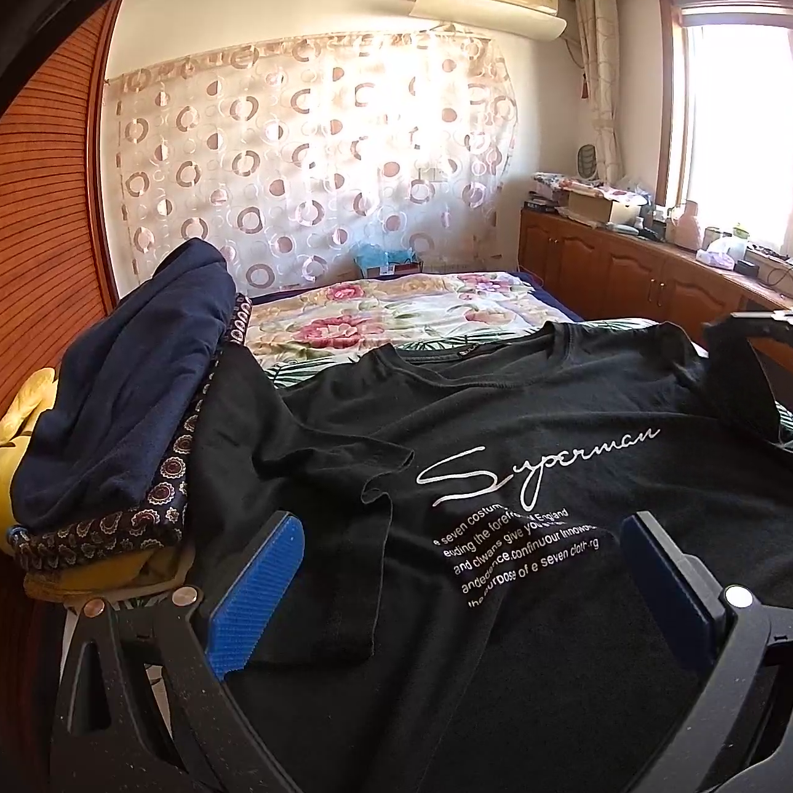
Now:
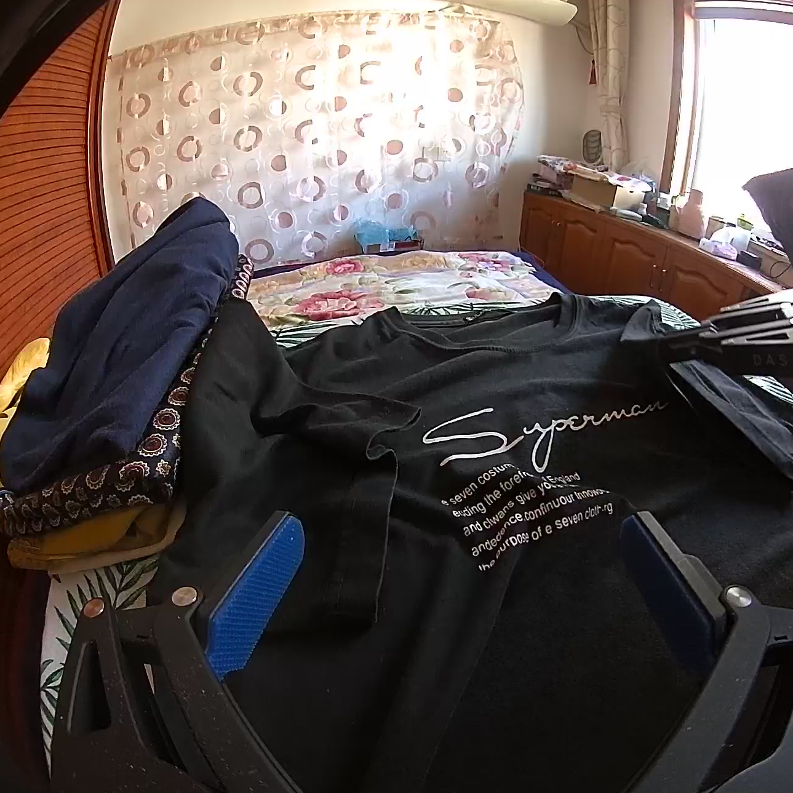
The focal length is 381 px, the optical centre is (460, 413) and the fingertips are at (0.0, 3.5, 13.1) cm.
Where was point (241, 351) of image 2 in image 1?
[241, 397]
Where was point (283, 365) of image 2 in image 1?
[282, 409]
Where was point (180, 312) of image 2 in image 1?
[181, 358]
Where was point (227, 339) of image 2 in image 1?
[227, 386]
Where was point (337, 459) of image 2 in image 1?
[334, 502]
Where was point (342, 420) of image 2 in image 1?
[338, 464]
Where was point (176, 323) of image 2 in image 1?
[177, 370]
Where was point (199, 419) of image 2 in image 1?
[203, 467]
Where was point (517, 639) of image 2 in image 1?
[503, 671]
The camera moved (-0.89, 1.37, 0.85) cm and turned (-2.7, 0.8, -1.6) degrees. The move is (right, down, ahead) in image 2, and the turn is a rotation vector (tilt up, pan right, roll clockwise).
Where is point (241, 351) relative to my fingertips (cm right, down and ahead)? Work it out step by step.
Same point in image 1: (241, 397)
Lens distortion: too large to triangulate
Depth ≈ 20.4 cm
Right of the camera ≈ -13.4 cm
Down from the camera ≈ -3.8 cm
Offset = (right, down, depth) − fingertips = (-13.4, -3.8, 20.4) − (0.0, 3.5, 13.1) = (-13.4, -7.3, 7.3) cm
Between the fingers? no
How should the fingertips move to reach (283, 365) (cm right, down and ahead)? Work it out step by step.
Same point in image 1: (282, 409)
Lens distortion: too large to triangulate
Depth ≈ 23.0 cm
Right of the camera ≈ -11.6 cm
Down from the camera ≈ -3.1 cm
Offset = (right, down, depth) − fingertips = (-11.6, -3.1, 23.0) − (0.0, 3.5, 13.1) = (-11.6, -6.6, 9.9) cm
Between the fingers? no
